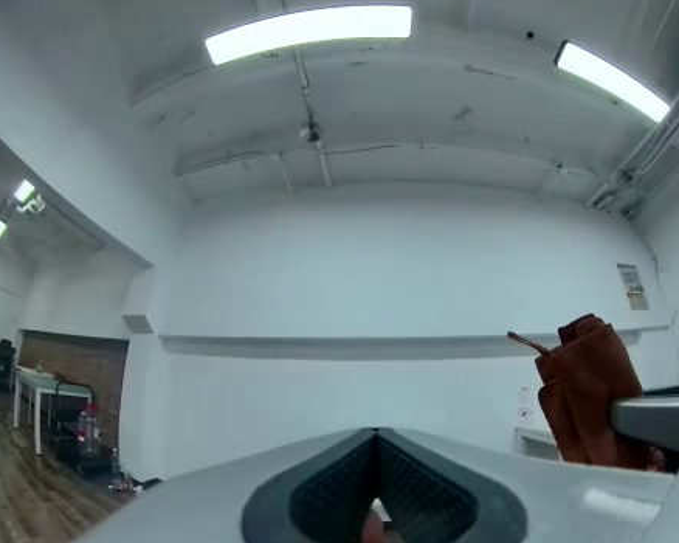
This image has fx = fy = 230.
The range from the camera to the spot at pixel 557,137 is 5.1 ft.
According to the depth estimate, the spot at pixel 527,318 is 4.6 ft from the camera.
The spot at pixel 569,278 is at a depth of 4.9 ft.
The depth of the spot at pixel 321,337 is 5.3 ft.
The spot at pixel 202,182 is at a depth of 7.6 ft.
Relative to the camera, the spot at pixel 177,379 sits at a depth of 5.7 ft.
